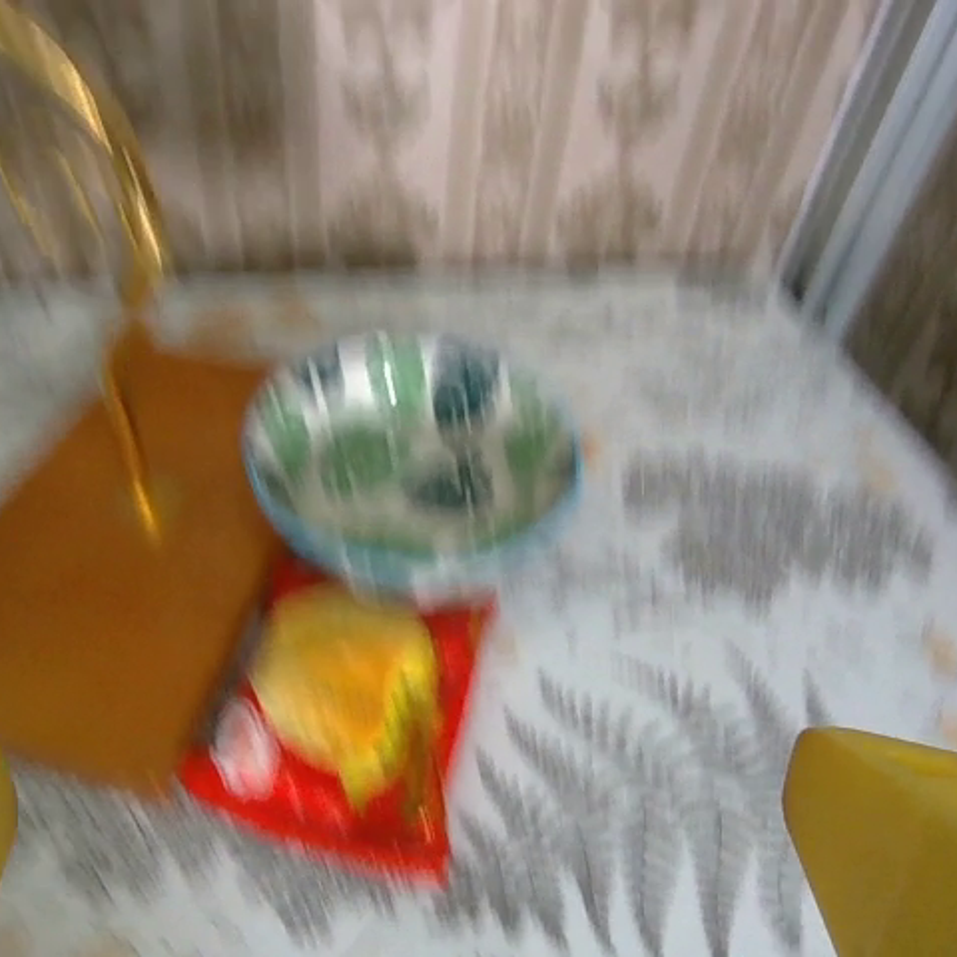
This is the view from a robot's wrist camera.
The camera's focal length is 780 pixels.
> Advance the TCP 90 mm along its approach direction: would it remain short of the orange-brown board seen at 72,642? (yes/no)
yes
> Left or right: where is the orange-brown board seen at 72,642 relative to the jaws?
left
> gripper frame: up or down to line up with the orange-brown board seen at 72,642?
down
